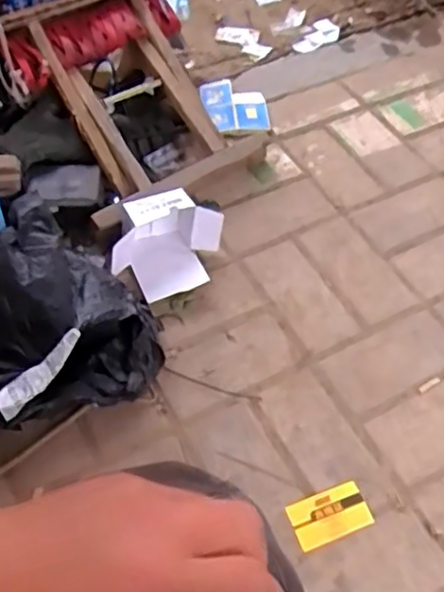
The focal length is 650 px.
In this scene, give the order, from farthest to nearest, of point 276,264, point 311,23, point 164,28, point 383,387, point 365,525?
point 311,23 > point 164,28 > point 276,264 > point 383,387 > point 365,525

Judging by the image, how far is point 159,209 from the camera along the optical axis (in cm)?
91.8

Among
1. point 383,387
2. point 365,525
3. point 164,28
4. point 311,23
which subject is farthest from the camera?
point 311,23

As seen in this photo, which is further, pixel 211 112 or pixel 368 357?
pixel 211 112

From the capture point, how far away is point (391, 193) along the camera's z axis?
1.067 meters

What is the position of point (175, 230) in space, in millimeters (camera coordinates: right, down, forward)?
(-73, -102, 1003)

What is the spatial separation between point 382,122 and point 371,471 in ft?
2.111

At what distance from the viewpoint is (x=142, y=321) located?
829 mm

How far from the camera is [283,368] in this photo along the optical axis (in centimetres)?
87.4

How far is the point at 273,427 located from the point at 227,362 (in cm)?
10.7

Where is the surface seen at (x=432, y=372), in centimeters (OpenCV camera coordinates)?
(27.7, 10.0, 87.7)

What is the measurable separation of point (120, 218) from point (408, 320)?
433mm

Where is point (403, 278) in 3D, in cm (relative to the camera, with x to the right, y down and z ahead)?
(26.6, -2.7, 96.2)

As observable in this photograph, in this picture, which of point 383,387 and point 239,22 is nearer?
point 383,387

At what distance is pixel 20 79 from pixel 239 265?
0.448m

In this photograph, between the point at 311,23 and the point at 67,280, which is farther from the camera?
the point at 311,23

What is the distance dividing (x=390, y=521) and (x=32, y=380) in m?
0.443

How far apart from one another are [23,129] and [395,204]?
61.0 cm

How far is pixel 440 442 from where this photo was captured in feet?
2.688

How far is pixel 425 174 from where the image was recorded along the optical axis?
1082mm

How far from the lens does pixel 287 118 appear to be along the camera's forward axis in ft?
3.811

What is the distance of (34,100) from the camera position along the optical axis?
1011 millimetres

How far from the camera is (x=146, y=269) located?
967 mm
